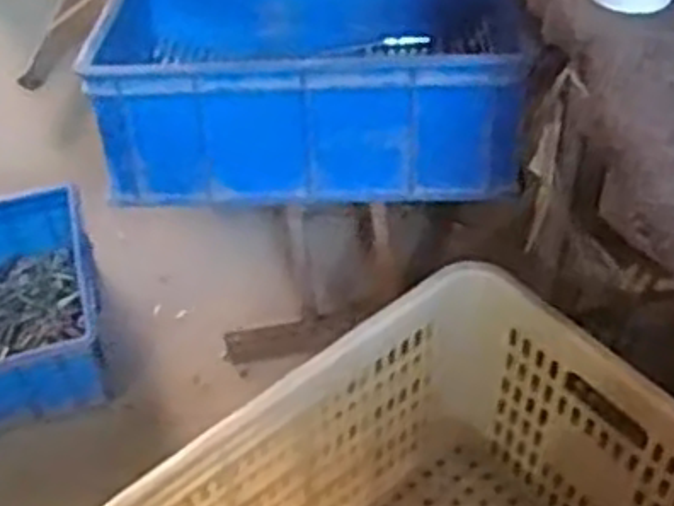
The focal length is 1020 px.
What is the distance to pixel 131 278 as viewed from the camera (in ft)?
4.38

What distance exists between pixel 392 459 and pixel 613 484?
0.794ft

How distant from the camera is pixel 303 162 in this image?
92.3 centimetres

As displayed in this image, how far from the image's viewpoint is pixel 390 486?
1107mm

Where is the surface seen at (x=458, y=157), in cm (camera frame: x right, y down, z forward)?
(11.0, -8.6, 91.9)

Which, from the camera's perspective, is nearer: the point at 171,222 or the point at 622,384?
the point at 622,384

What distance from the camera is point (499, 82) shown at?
0.88 m

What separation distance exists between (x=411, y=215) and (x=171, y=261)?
333 millimetres

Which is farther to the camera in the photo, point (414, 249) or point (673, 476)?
point (414, 249)

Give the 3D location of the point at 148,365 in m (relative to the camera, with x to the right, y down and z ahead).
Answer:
(-0.229, 0.136, 1.236)

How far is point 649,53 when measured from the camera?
2.241ft

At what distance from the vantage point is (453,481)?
1.12 meters

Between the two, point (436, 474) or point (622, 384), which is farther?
point (436, 474)

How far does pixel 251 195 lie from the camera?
0.95 meters

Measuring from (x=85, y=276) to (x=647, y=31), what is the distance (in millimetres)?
688

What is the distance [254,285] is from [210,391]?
0.18 meters

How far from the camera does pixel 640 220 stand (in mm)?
621

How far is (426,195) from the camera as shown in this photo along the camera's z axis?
37.11 inches

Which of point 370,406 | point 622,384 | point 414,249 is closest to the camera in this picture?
point 622,384

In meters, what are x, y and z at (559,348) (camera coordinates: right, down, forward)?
(0.201, 0.086, 0.927)

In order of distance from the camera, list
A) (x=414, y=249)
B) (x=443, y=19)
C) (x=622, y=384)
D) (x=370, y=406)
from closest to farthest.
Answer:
(x=622, y=384), (x=370, y=406), (x=443, y=19), (x=414, y=249)

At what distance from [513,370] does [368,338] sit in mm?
173

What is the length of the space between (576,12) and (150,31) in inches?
21.55
